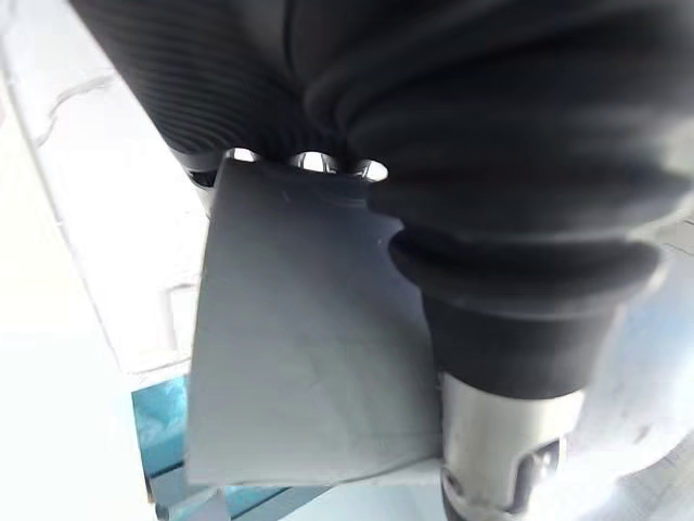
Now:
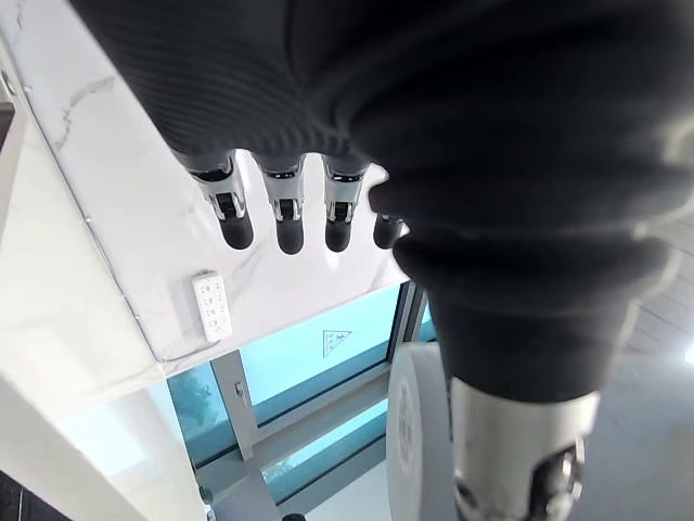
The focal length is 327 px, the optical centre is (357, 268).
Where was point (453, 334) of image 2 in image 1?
on the gripper
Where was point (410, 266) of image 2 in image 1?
on the gripper
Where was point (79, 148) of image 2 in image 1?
[61, 148]
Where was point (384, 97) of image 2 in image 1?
on the gripper
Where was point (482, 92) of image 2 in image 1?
on the gripper
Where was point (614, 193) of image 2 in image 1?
on the gripper
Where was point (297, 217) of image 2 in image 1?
moved
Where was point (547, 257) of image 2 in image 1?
on the gripper
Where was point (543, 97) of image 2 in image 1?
on the gripper
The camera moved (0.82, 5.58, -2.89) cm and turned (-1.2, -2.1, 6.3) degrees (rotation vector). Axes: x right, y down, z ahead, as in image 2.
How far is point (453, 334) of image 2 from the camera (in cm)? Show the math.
In image 1: it moves with the camera, so can't triangulate
Estimated depth ≈ 6.5 cm
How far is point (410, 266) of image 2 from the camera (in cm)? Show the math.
In image 1: it moves with the camera, so can't triangulate
Estimated depth ≈ 6.5 cm
